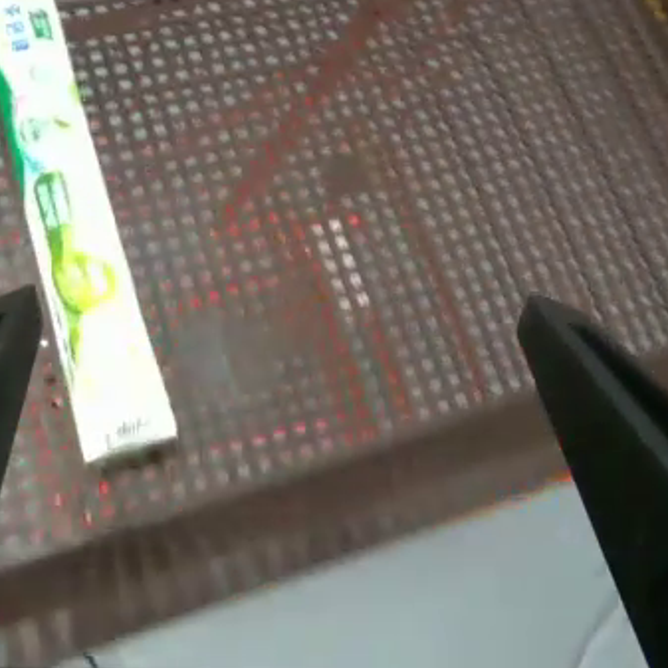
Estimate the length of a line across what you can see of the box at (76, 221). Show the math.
Physical span ≈ 3.9 cm
Edge pixels: (30, 233), (112, 212)
Apparent span = √((112 − 30)² + (233 − 212)²) = 85 px
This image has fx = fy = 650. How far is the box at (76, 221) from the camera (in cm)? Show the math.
Distance from the camera = focal length × physical span ÷ apparent span = 650 × 3.9 ÷ 85 = 29.8 cm
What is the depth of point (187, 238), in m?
0.343
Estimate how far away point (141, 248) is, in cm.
33.8
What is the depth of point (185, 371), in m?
0.326
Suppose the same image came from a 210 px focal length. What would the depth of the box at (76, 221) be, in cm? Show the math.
Distance from the camera = focal length × physical span ÷ apparent span = 210 × 3.9 ÷ 85 = 9.6 cm
